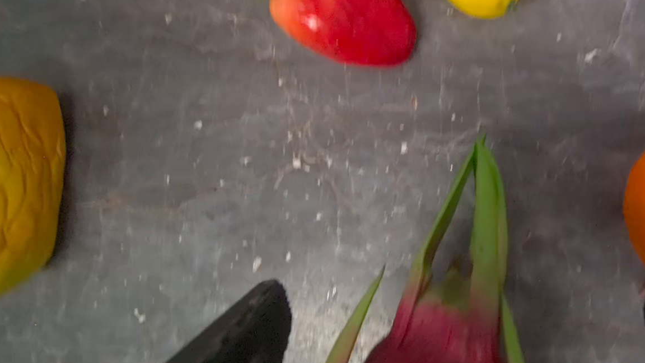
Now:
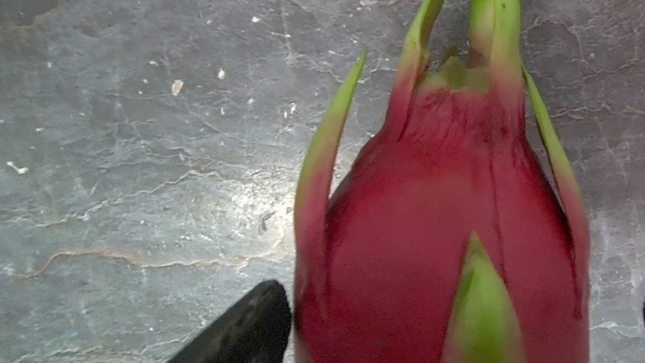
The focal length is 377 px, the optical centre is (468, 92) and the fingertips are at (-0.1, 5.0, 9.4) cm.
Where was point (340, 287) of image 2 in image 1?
out of view
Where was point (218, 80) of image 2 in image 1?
[285, 262]
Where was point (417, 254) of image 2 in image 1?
out of view
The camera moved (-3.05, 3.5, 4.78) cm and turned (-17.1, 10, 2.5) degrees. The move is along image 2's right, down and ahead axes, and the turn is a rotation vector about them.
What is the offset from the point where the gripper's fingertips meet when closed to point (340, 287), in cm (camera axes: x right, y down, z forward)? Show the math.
Match in image 1: out of view, so can't triangulate
Depth by eye ≈ 8.6 cm
Right of the camera ≈ -2.9 cm
Down from the camera ≈ 4.2 cm
From the fingertips = (right, down, depth) - fingertips = (-2.9, 4.2, 8.6) - (-0.1, 5.0, 9.4) = (-2.8, -0.8, -0.8) cm
Between the fingers? maybe
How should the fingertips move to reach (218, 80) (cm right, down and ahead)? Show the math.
Match in image 1: (285, 262)
Lens distortion: small, but non-square pixels can throw off triangulation
Depth by eye ≈ 15.6 cm
Right of the camera = (x - centre x) · depth / focal length = (218 - 468) · 15.6 / 377 = -10.3 cm
Down from the camera = (y - centre y) · depth / focal length = (80 - 92) · 15.6 / 377 = -0.5 cm
From the fingertips = (right, down, depth) - fingertips = (-10.3, -0.5, 15.6) - (-0.1, 5.0, 9.4) = (-10.2, -5.5, 6.2) cm
Between the fingers? no
